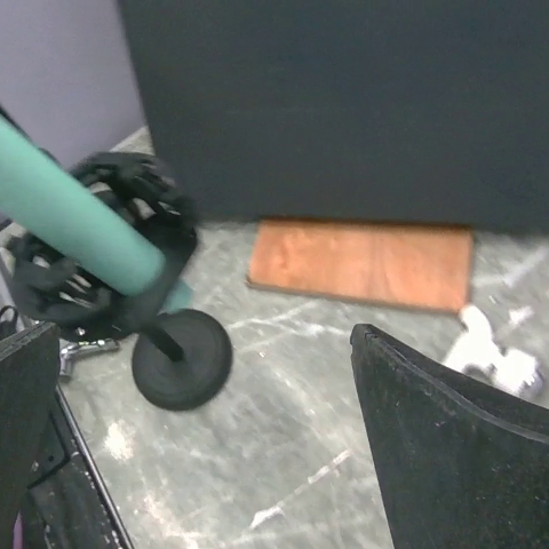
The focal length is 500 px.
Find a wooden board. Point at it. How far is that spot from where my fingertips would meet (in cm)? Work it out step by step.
Where the fingertips would meet: pixel (202, 334), depth ≈ 14.9 cm
Wooden board: pixel (399, 265), depth ≈ 50.1 cm
Forward = object depth − fingertip depth = 50.1 − 14.9 = 35.2 cm
Right of the fingertips ≈ 18.6 cm
Down from the fingertips ≈ -2.5 cm
Total distance = √(forward² + right² + down²) = √(35.2² + 18.6² + (-2.5)²) = 39.9 cm
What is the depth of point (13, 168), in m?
0.213
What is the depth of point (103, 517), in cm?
47.5
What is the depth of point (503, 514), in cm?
6.8
